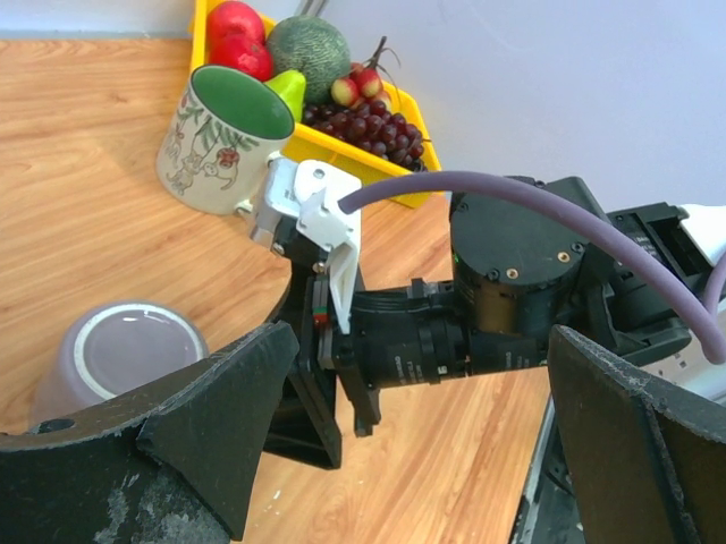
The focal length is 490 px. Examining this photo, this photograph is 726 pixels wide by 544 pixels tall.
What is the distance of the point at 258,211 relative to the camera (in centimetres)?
21.2

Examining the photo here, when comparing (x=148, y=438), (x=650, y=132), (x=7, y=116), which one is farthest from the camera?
(x=650, y=132)

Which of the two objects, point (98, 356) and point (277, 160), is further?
point (98, 356)

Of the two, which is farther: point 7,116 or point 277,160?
point 7,116

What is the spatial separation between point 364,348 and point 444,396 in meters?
0.322

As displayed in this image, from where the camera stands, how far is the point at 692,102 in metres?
0.672

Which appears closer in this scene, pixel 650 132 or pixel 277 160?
pixel 277 160

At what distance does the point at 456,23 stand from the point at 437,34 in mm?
38

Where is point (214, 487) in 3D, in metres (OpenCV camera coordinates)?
(-0.030, 0.044, 0.104)

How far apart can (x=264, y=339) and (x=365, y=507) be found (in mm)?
338

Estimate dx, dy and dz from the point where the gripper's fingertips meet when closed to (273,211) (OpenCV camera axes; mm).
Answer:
(-51, -44, 58)

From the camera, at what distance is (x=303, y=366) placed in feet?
0.753

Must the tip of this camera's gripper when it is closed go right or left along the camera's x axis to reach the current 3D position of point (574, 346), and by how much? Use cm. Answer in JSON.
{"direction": "right", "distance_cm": 3.8}

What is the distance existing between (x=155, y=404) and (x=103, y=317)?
0.808 feet

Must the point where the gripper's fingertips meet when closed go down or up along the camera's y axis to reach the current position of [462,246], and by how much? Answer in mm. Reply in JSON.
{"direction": "up", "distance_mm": 29}

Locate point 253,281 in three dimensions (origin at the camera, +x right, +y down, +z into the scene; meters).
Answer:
(-0.107, 0.010, 0.503)

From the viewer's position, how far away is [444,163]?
89.9 cm

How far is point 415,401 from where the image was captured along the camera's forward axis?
0.522 meters

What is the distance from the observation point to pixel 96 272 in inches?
16.57

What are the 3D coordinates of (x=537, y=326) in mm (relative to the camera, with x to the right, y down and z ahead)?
(80, 25, 216)

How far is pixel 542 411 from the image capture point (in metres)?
0.632

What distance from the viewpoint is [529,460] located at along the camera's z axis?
0.559 m

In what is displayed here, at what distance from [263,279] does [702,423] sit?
0.466 m

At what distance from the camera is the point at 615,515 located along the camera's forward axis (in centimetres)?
9.2

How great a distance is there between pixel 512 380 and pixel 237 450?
1.893 feet

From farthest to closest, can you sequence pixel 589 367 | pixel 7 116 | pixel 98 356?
pixel 7 116 → pixel 98 356 → pixel 589 367

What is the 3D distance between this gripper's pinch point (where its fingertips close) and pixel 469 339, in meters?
0.110
